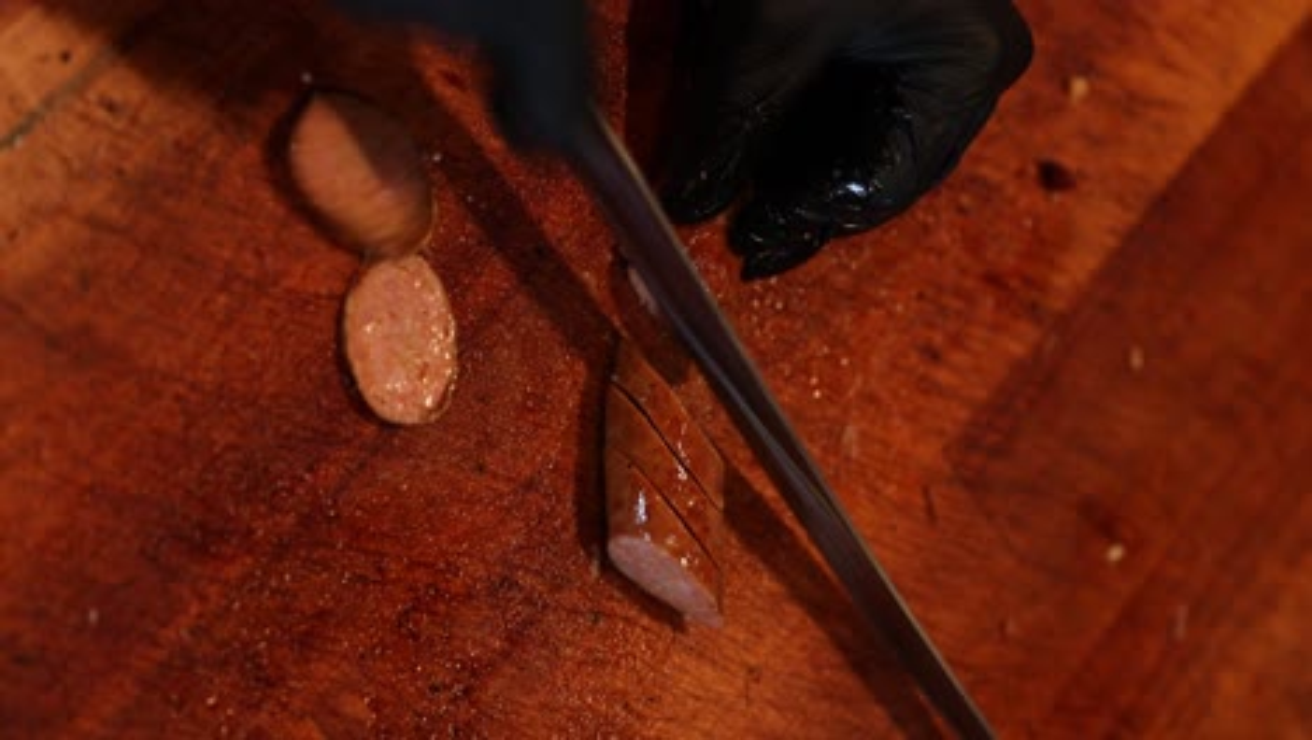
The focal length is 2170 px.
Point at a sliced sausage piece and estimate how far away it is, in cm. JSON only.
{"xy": [657, 545], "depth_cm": 53.0}
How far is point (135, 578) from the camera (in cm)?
50.0
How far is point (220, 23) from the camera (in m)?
0.508
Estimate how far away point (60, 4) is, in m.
0.496
